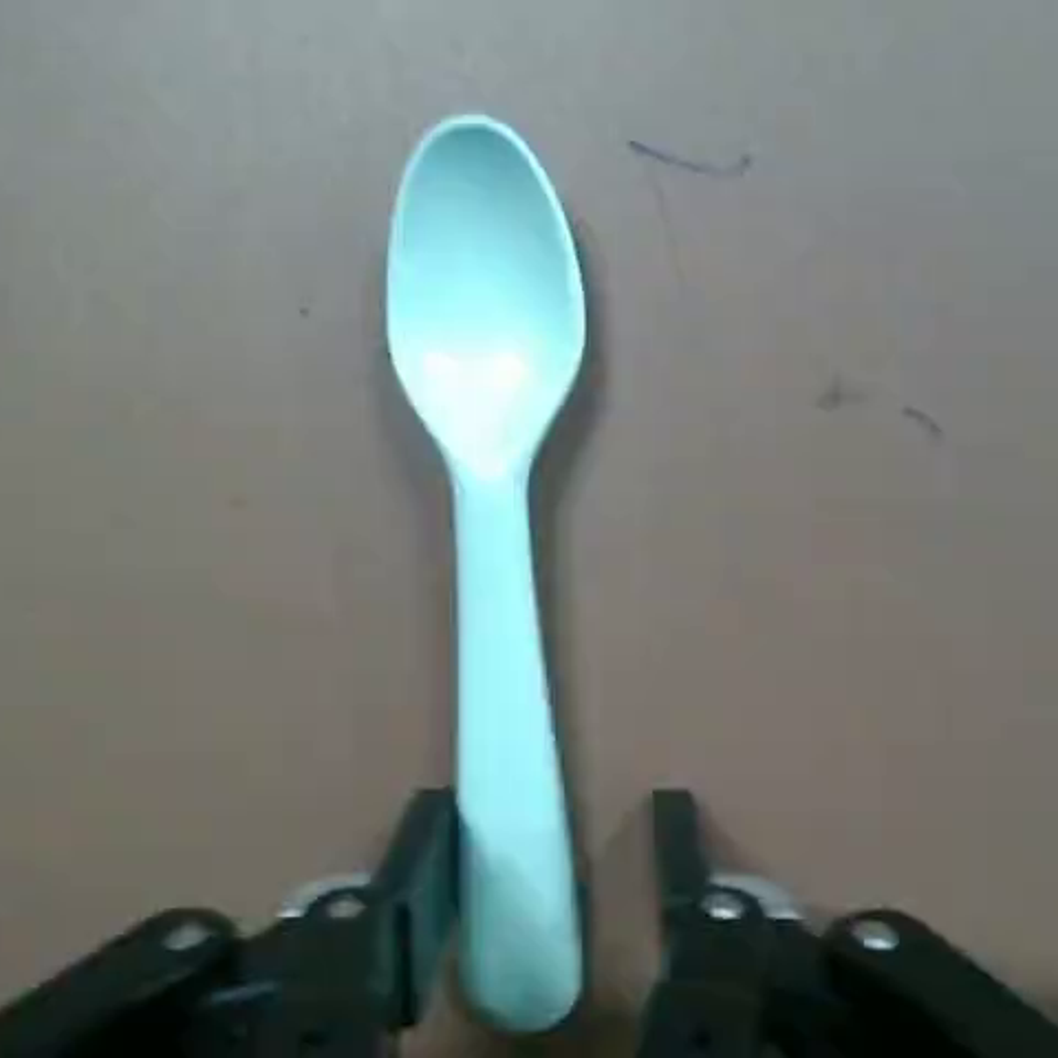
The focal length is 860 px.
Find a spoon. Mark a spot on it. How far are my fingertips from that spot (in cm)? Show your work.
Where the fingertips would meet: at (555, 831), depth ≈ 15.6 cm
Spoon: at (483, 314), depth ≈ 13.7 cm
Forward = object depth − fingertip depth = 13.7 − 15.6 = -1.9 cm
Right of the fingertips ≈ -1.1 cm
Down from the fingertips ≈ -9.0 cm
Distance = √(forward² + right² + down²) = √((-1.9)² + (-1.1)² + (-9.0)²) = 9.3 cm
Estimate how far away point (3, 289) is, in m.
0.153
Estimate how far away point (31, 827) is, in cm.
16.2
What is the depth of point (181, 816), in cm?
15.9
